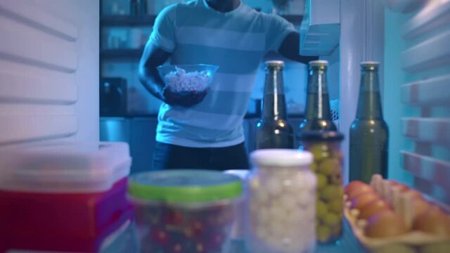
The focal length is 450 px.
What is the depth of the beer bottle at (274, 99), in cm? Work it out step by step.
Edges: (274, 60), (274, 148)
Real size ~ 14.7 cm
Size in pixels = 148 - 60 = 88 px
Distance = focal length * real size / size in pixels = 450 * 14.7 / 88 = 75.2 cm
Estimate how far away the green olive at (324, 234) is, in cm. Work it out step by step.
Edges: (323, 225), (323, 242)
Real size ~ 2.3 cm
Size in pixels = 242 - 225 = 17 px
Distance = focal length * real size / size in pixels = 450 * 2.3 / 17 = 60.9 cm
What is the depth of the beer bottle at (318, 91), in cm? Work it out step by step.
Edges: (317, 60), (319, 131)
Real size ~ 11.7 cm
Size in pixels = sqrt((319 - 317)**2 + (131 - 60)**2) = 71 px
Distance = focal length * real size / size in pixels = 450 * 11.7 / 71 = 74.2 cm
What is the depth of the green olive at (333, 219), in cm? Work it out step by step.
Edges: (322, 218), (341, 218)
Real size ~ 2.5 cm
Size in pixels = 341 - 322 = 19 px
Distance = focal length * real size / size in pixels = 450 * 2.5 / 19 = 59.2 cm
